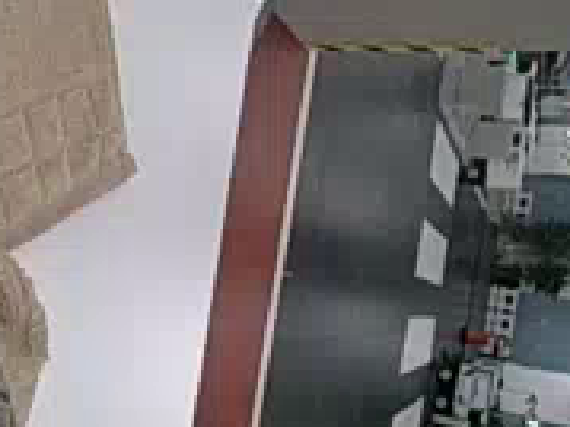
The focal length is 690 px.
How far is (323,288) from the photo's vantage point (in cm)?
387.4

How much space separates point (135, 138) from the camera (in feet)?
1.50

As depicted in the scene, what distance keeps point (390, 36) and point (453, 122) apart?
474.9 centimetres

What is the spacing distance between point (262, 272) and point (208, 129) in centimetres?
248.3

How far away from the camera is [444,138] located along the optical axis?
23.938 feet

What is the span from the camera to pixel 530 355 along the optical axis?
14.46 meters

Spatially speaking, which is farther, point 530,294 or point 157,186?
point 530,294

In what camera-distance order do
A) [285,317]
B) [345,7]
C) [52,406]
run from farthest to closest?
1. [285,317]
2. [345,7]
3. [52,406]

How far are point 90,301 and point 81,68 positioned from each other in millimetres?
145

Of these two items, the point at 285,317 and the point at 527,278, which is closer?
the point at 285,317

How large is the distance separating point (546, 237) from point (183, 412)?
14.89 meters

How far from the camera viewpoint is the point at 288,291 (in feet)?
11.00

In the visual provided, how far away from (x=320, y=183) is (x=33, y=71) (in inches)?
129.48

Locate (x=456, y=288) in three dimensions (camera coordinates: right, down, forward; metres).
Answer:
(2.348, 1.054, 9.876)

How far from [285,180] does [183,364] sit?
2.61 metres

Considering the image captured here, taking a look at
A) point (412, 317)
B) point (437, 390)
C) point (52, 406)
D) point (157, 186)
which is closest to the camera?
point (52, 406)

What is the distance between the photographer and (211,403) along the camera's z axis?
2667 millimetres

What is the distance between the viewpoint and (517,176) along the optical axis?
8.89 m

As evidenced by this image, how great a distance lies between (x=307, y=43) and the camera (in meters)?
3.00

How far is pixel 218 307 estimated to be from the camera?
103.49 inches

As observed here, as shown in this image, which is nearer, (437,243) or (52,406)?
(52,406)

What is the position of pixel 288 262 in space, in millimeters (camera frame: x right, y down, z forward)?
(4, 237, 3302)

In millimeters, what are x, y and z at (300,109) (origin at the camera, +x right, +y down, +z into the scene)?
(61, -469, 3222)
